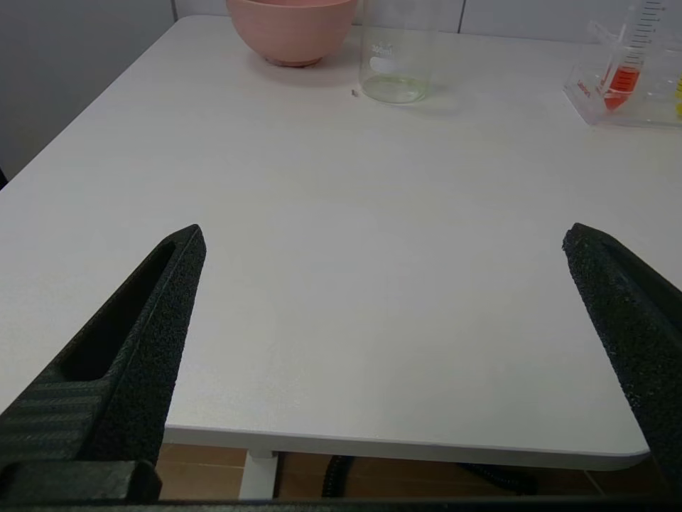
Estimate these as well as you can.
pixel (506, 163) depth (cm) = 39.4
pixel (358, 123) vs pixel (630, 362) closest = pixel (630, 362)
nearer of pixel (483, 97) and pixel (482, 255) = pixel (482, 255)
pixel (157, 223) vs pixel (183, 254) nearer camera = pixel (183, 254)
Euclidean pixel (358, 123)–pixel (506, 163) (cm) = 14.1
